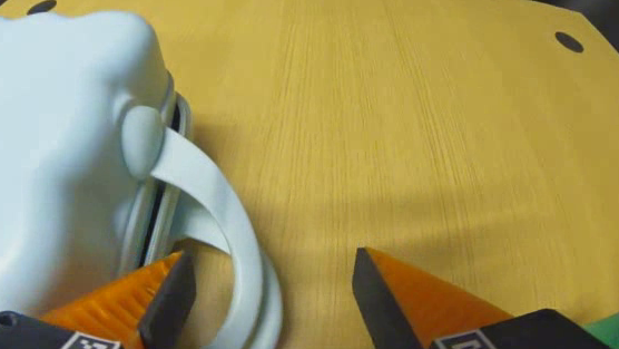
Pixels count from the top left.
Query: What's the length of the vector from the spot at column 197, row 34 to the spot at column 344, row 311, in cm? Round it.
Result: 36 cm
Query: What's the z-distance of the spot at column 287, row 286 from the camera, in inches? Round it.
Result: 9 in
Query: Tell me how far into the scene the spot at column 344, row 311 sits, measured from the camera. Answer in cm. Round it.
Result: 22 cm
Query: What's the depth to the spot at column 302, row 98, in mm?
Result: 322 mm
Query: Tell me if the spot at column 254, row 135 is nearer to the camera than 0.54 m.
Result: Yep
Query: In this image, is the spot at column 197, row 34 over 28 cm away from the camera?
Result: Yep
